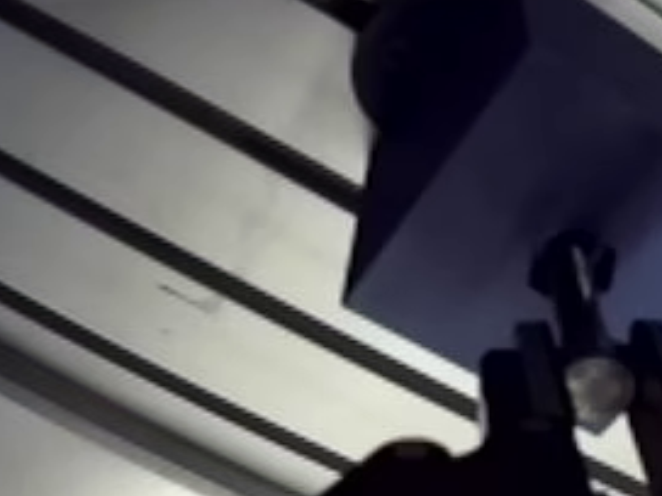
<question>Camera-to-pixel 259,300 range in cm?</question>
<answer>30.6 cm</answer>
<question>Camera-to-pixel 30,358 range in cm?</question>
<answer>33.1 cm</answer>
<question>Camera-to-block seen at 531,142 range in cm?</question>
<answer>18.2 cm</answer>
<question>Camera-to-bolt seen at 575,280 range in cm?</question>
<answer>18.4 cm</answer>
<question>Camera-to-pixel 193,127 range in cm?</question>
<answer>27.0 cm</answer>
<question>Camera-to-pixel 203,215 range in cm?</question>
<answer>28.6 cm</answer>
